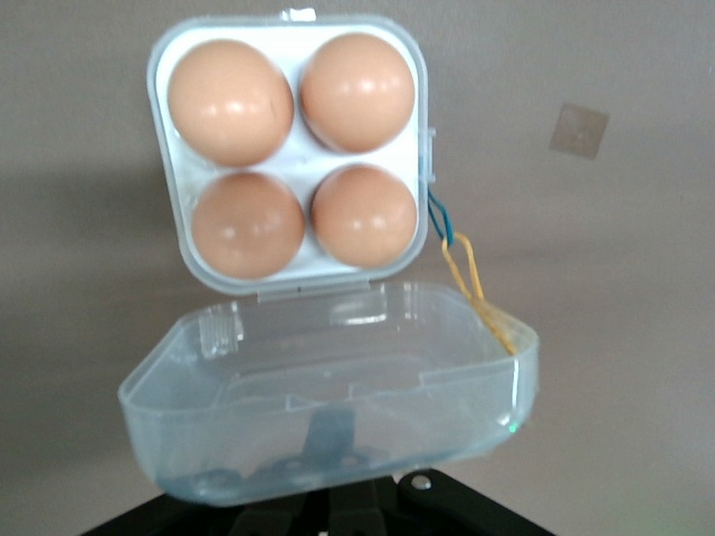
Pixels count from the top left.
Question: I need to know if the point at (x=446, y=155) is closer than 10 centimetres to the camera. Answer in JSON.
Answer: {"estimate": false}

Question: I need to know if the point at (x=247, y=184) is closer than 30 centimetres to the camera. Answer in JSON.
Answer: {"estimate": true}

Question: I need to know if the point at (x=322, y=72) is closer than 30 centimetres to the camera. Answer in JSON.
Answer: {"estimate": true}

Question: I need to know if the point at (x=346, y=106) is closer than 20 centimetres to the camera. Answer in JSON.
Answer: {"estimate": true}

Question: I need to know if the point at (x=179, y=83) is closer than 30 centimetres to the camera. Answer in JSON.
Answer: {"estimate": true}

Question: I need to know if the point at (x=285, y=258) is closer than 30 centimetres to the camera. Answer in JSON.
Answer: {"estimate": true}

